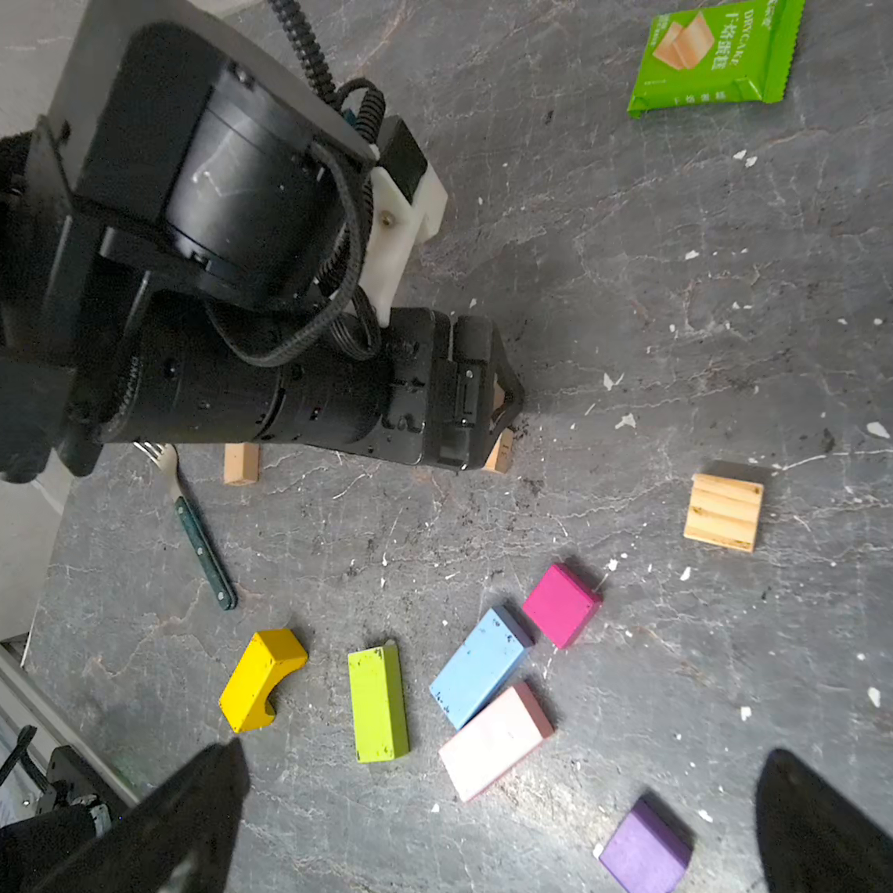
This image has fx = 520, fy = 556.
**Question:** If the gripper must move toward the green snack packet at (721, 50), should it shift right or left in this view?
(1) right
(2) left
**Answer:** (1)

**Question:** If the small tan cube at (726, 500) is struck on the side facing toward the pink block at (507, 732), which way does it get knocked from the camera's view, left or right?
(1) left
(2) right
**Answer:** (2)

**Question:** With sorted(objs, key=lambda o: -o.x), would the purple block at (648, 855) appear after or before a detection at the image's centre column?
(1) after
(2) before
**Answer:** (2)

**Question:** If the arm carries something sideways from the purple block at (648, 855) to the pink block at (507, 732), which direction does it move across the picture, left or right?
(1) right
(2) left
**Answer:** (2)

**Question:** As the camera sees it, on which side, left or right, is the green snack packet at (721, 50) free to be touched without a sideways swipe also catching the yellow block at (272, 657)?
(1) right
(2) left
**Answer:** (1)

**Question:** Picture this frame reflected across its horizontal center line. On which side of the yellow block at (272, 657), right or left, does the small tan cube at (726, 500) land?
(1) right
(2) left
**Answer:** (1)

